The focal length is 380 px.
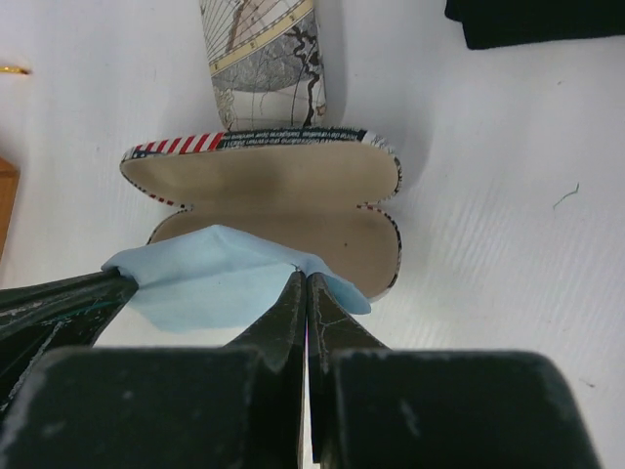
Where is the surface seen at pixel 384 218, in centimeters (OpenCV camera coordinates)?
(4.1, -1.0, 22.0)

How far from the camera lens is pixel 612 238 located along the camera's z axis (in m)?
0.20

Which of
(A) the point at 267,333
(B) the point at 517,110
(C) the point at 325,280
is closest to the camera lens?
(A) the point at 267,333

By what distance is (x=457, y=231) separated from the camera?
0.22 m

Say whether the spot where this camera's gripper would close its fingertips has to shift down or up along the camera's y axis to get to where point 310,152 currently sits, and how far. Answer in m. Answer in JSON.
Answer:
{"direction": "up", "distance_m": 0.058}

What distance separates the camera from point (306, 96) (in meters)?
0.20

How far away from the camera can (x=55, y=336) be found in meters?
0.17

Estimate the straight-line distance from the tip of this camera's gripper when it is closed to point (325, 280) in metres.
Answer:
0.01

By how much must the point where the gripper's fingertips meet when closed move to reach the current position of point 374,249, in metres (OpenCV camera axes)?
(0.037, -0.009, 0.066)

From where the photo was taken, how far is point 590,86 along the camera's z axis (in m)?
0.19

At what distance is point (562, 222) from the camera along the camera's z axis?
20.5cm

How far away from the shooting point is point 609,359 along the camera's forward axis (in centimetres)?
21.4

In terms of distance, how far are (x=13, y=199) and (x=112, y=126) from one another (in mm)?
114

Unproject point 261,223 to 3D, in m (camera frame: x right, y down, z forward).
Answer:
(-0.032, -0.008, 0.243)

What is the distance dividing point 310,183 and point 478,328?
134 millimetres

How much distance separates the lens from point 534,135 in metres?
0.20

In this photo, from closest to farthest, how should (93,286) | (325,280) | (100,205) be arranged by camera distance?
1. (325,280)
2. (93,286)
3. (100,205)

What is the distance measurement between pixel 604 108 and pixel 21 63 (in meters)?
0.37

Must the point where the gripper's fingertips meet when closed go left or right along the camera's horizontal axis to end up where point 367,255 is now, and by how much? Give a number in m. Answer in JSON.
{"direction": "right", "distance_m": 0.033}

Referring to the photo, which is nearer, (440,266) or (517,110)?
(517,110)

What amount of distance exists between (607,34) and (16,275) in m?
0.43

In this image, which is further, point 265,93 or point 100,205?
point 100,205

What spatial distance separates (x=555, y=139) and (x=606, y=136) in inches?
0.91

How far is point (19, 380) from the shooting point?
161mm

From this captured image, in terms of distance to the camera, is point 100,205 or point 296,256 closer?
point 296,256

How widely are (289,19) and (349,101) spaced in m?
0.06

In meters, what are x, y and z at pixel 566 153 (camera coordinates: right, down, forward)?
(0.133, -0.043, 0.197)
